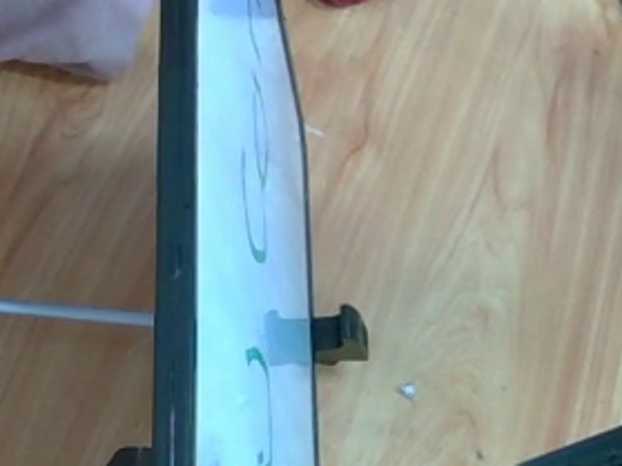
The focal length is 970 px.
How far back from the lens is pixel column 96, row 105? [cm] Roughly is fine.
38 centimeters

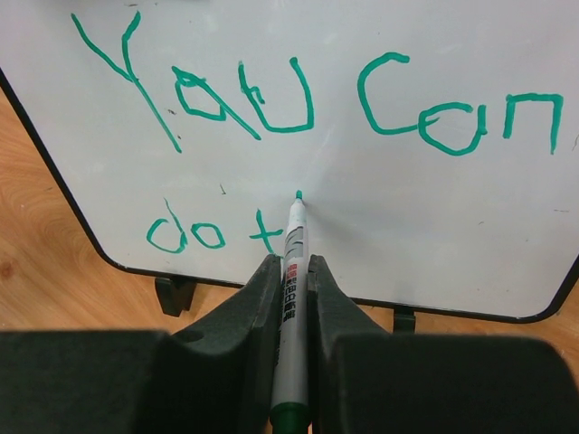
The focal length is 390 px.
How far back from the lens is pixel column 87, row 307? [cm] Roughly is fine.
31 centimeters

